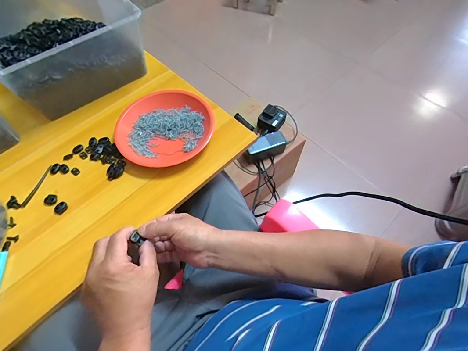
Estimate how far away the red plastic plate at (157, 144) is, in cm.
53.2
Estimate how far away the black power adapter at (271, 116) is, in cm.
86.4
